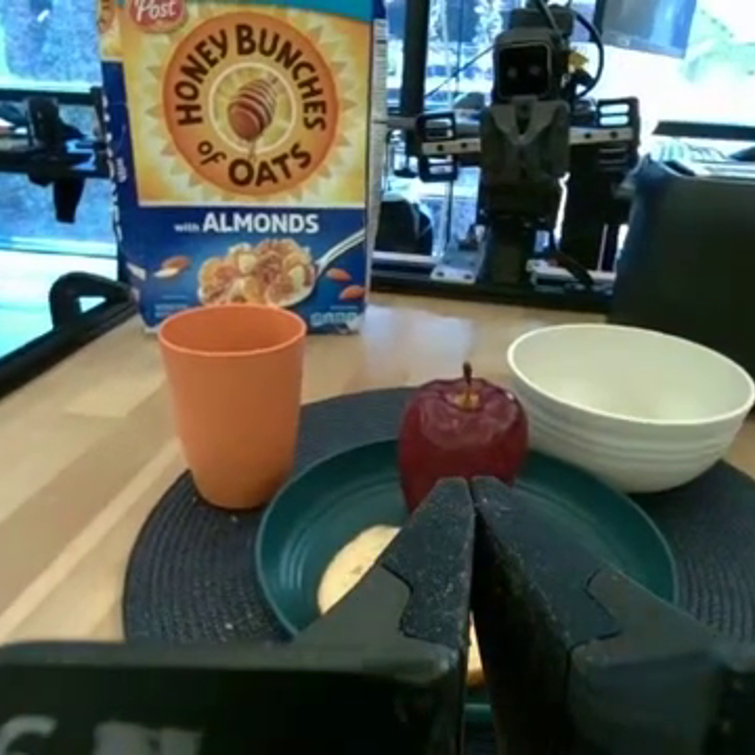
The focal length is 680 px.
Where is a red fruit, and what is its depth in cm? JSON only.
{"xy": [466, 426], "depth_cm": 34.4}
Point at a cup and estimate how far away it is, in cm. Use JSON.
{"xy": [233, 464], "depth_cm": 37.9}
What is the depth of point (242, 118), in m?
0.582
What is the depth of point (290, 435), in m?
0.394
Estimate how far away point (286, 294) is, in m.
0.643
